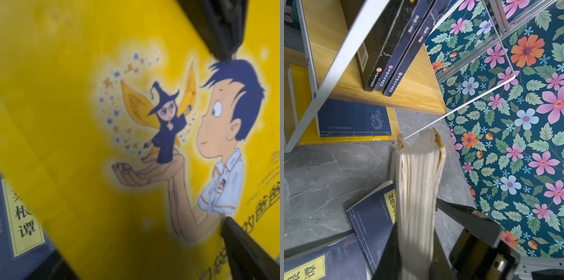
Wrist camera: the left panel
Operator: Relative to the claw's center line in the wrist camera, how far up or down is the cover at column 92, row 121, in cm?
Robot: Up: 6.9 centimetres
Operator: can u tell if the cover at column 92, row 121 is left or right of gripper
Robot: Left
